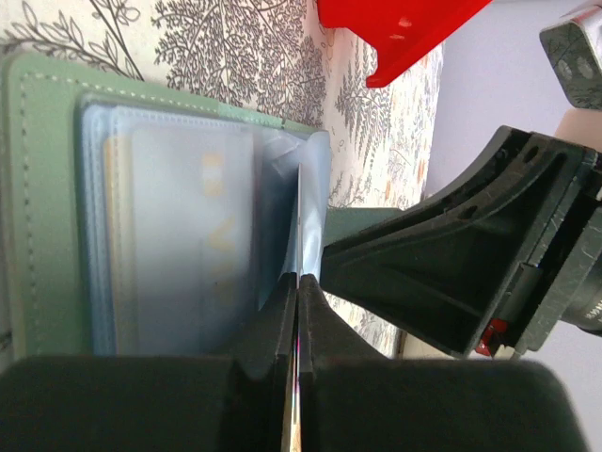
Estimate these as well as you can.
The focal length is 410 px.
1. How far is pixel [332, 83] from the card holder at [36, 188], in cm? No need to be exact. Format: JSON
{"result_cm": 17}
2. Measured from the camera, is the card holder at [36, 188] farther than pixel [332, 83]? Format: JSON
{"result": false}
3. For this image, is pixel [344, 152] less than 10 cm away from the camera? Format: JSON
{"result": false}
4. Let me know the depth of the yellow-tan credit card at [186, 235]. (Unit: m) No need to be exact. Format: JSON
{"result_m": 0.11}
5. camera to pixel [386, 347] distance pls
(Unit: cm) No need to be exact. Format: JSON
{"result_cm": 52}
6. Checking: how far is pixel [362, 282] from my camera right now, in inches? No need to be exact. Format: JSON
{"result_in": 8}
